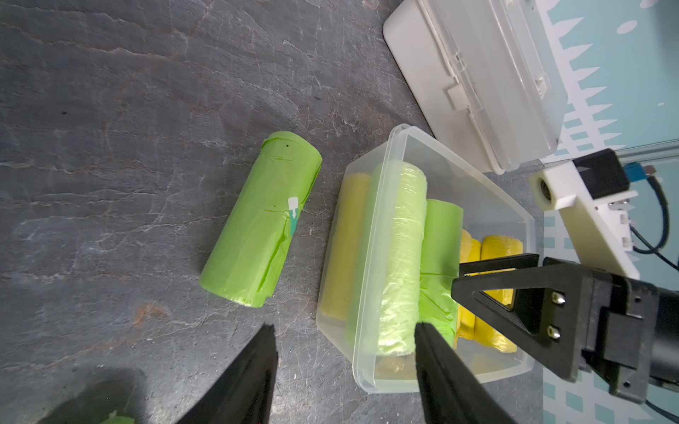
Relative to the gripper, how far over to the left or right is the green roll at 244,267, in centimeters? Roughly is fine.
7 cm left
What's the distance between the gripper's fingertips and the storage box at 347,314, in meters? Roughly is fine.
approximately 0.09 m
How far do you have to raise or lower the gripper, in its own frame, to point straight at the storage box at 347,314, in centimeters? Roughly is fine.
6 cm down
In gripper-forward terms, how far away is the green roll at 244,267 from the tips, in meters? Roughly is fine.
approximately 0.06 m
